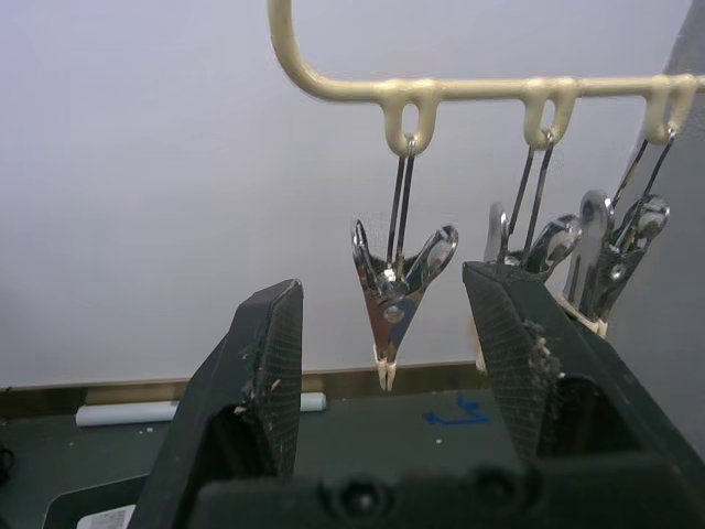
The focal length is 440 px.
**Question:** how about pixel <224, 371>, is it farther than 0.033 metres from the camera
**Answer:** yep

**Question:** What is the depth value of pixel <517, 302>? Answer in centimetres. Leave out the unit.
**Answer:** 7.6

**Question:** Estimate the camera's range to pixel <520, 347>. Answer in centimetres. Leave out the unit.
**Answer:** 7.2

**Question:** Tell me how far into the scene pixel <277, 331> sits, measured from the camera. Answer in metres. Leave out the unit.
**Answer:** 0.079

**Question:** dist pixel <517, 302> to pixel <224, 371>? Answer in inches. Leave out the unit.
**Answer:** 2.0

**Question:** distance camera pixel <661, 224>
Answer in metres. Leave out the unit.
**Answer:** 0.234

